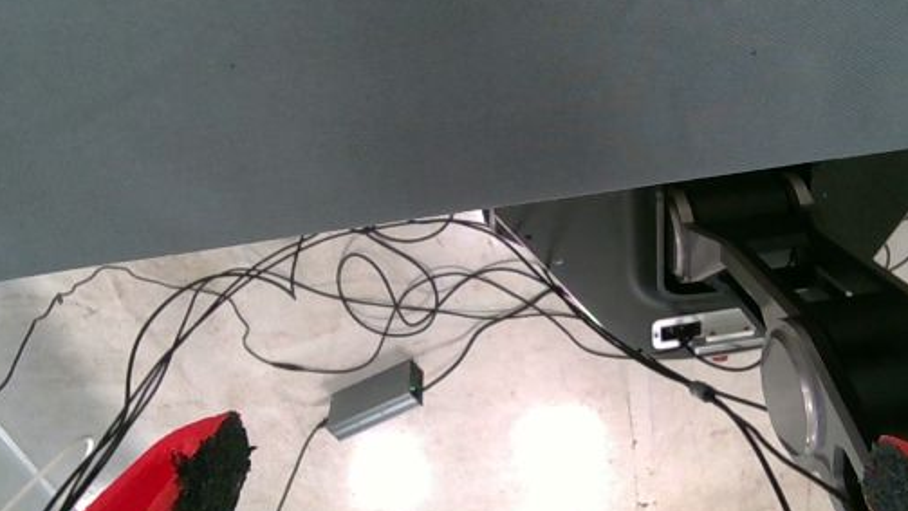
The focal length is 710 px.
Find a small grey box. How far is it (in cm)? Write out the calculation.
Pixel: (392, 392)
Edges: (329, 419), (422, 378)
Size in pixels = √((422 − 329)² + (419 − 378)²) = 102 px
True size ≈ 20.8 cm
Depth = focal length × true size ÷ size in pixels = 710 × 20.8 ÷ 102 = 144.8 cm
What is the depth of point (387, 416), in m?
1.39
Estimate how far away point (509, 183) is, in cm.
23.4
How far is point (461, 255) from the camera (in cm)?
128.4
